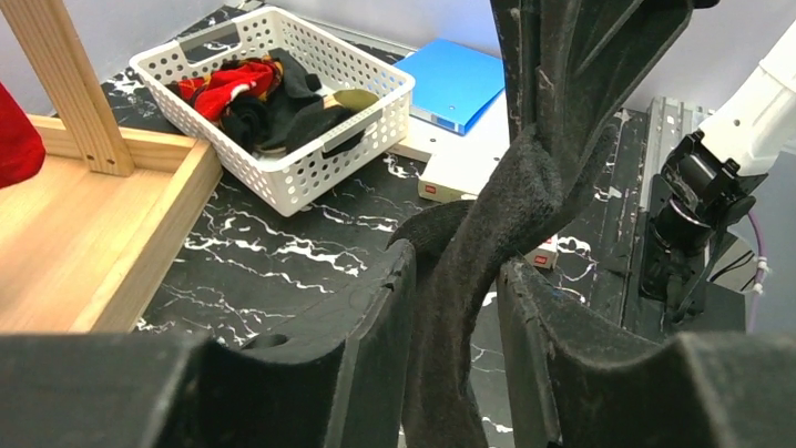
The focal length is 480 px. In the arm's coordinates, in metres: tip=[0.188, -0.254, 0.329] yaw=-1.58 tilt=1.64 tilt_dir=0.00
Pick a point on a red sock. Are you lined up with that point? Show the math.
Red sock: at (30, 150)
Going straight down, the gripper lands at: (453, 250)
Error right in the picture ~ -0.293 m
Error up in the picture ~ 0.166 m
Picture right, in the arm's axes = (cos(yaw), sin(yaw)) = (cos(-1.58), sin(-1.58)) = (-0.009, -1.000)
Picture up, in the arm's axes = (-sin(yaw), cos(yaw)) = (1.000, -0.009)
Move = error right * picture right + error up * picture up = -0.293 * (-0.009, -1.000) + 0.166 * (1.000, -0.009) = (0.169, 0.292) m
Goal = tip + move = (0.188, -0.254) + (0.169, 0.292) = (0.357, 0.038) m
Distance to move = sqrt(0.169**2 + 0.292**2) = 0.337 m
Lined up (within 0.02 m)? 0.337 >= 0.02, so no
